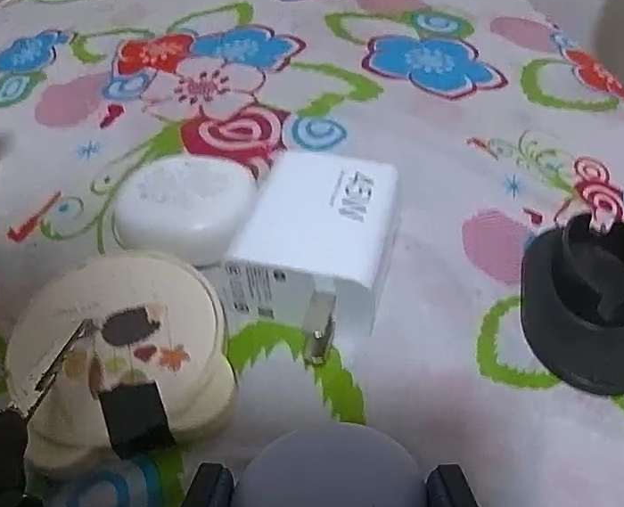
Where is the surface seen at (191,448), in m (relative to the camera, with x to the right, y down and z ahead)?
(-0.034, 0.053, 0.143)

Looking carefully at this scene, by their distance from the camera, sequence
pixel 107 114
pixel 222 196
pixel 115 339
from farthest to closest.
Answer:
1. pixel 107 114
2. pixel 222 196
3. pixel 115 339

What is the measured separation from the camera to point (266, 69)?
0.971 feet

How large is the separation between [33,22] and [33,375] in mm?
394

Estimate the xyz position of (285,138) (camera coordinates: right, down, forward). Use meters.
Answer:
(-0.012, -0.052, 0.246)

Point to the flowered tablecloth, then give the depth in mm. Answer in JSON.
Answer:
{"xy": [513, 445], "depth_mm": 140}

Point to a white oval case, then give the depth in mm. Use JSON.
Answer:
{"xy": [184, 208], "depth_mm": 184}

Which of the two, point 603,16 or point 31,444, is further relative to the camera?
point 603,16

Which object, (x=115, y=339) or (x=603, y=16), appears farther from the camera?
(x=603, y=16)

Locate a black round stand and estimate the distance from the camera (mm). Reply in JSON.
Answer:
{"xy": [593, 311], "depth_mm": 161}

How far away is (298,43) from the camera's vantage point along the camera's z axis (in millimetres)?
320

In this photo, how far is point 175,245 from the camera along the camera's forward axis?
182 mm

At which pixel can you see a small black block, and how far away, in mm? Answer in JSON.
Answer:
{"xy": [134, 413], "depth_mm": 143}

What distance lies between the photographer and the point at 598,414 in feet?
0.48

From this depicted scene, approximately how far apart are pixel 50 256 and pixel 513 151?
203mm

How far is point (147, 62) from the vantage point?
31.3 cm

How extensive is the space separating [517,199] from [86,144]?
0.20m

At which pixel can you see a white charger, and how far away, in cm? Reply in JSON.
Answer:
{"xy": [316, 249], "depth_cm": 15.9}

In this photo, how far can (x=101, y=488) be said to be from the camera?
5.29 inches

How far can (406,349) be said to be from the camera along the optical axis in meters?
0.16

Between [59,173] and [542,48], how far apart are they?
0.981ft

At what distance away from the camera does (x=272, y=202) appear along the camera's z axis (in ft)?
0.57

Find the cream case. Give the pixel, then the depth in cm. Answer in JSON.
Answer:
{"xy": [129, 338], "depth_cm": 16.0}
